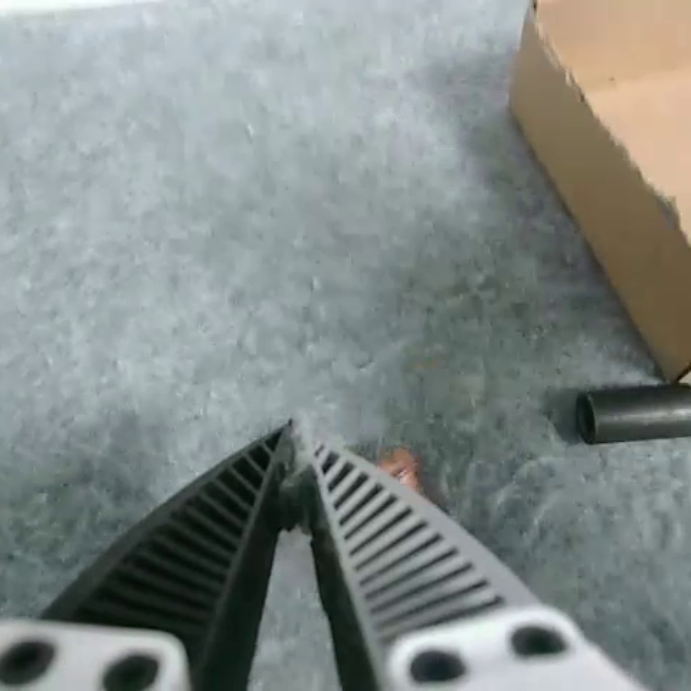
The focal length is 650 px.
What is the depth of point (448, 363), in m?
0.232
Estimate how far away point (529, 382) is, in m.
0.227
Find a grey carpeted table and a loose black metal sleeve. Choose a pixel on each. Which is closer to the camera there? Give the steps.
Grey carpeted table: pixel (85, 290), depth ≈ 25.5 cm
Loose black metal sleeve: pixel (642, 413), depth ≈ 20.5 cm
Comparison: 20.5 < 25.5
Closer: loose black metal sleeve
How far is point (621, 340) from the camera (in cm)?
23.4
